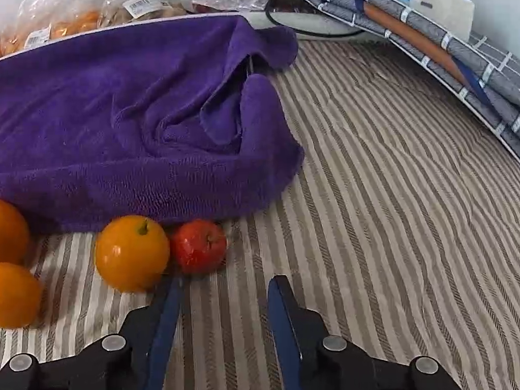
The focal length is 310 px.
**Question:** After spinning the image a half circle, would the purple towel near column 154, row 120 lie right or left of centre?
**Answer:** Right

**Question:** Which side edge of the image, right or left, would the purple towel near column 154, row 120 reach first if pushed sideways along the shortest route out?
**Answer:** Left

